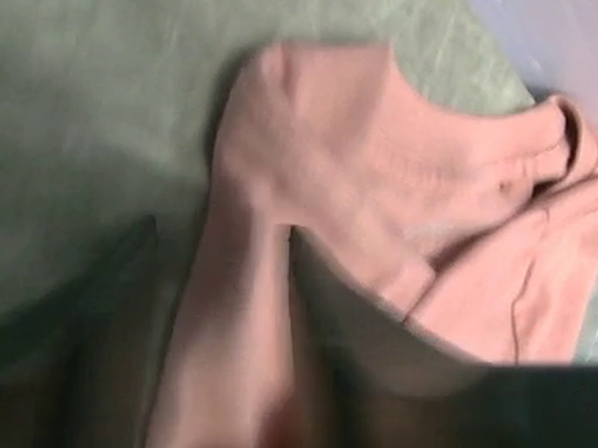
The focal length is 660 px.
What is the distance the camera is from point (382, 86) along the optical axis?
0.586 ft

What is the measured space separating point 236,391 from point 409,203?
0.273 feet

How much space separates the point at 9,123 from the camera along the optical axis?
11.8 centimetres

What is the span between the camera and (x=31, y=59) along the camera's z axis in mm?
117

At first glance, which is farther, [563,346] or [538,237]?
[563,346]

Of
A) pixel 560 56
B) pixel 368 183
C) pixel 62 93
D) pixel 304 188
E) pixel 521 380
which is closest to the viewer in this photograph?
pixel 521 380

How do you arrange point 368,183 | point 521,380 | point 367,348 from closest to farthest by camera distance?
point 521,380
point 367,348
point 368,183

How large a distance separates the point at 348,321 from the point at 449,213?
0.489 feet

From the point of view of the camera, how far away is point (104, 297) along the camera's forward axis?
99mm

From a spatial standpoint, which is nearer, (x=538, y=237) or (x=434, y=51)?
(x=434, y=51)

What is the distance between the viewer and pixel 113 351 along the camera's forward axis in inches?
4.10

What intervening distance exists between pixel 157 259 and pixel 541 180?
18.6 centimetres

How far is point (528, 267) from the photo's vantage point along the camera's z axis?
289mm

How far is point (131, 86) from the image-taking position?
13.4cm

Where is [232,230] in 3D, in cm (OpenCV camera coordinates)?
(-1.6, 0.1, 15.6)

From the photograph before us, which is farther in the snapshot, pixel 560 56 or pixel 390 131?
pixel 560 56

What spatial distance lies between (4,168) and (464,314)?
0.606ft

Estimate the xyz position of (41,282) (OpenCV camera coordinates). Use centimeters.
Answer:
(-5.4, 1.2, 13.5)

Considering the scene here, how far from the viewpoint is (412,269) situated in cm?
21.6

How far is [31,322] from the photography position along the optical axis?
0.287 feet

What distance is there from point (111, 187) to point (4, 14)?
4.3 centimetres

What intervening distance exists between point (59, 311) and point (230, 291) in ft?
0.231

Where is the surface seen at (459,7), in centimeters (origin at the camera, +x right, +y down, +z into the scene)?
(5.1, -7.0, 20.9)
